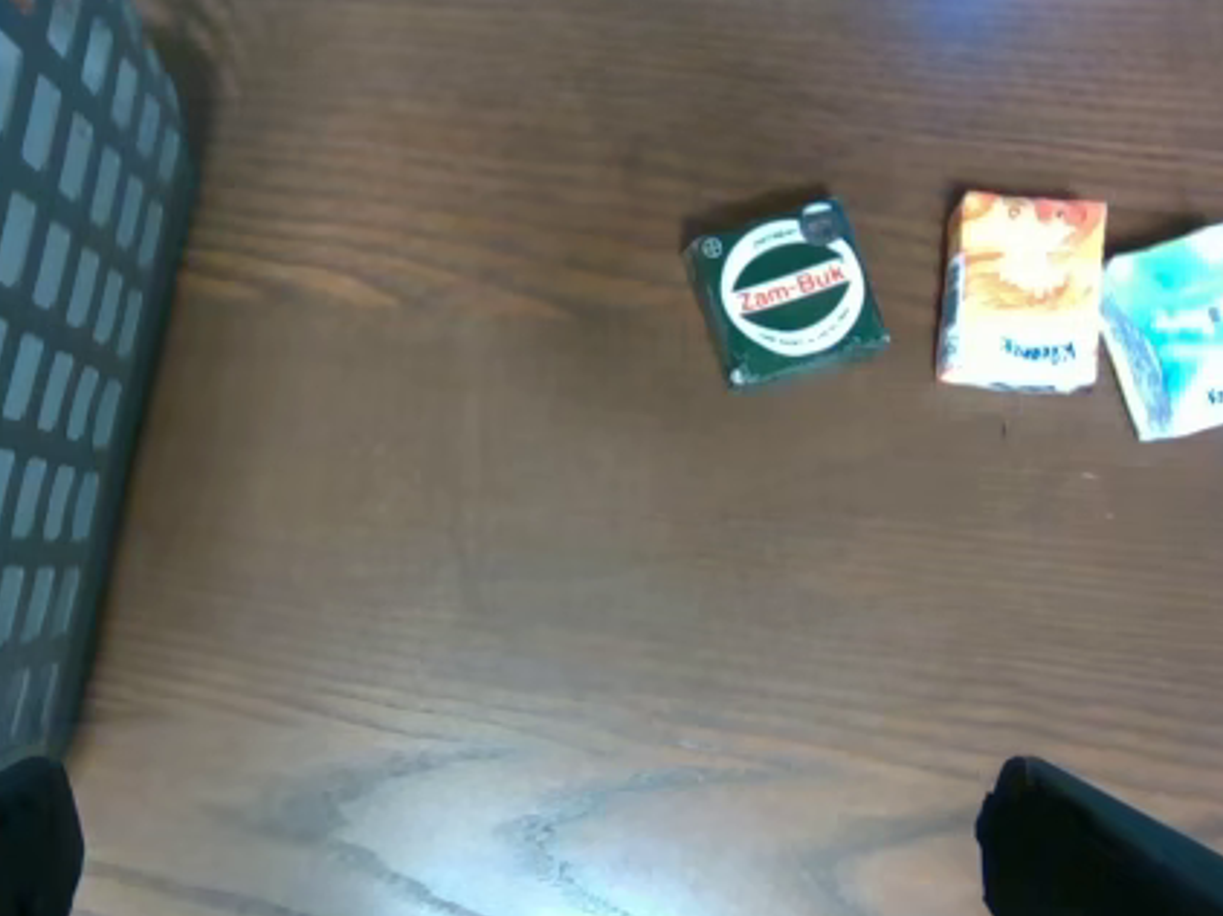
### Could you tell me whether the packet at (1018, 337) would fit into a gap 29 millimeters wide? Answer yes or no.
no

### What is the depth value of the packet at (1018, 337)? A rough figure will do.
14 inches

